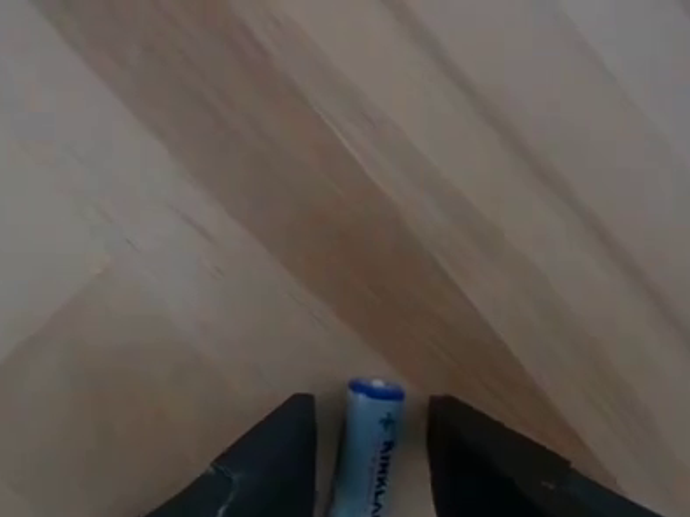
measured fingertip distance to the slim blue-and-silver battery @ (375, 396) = 0.9 cm.
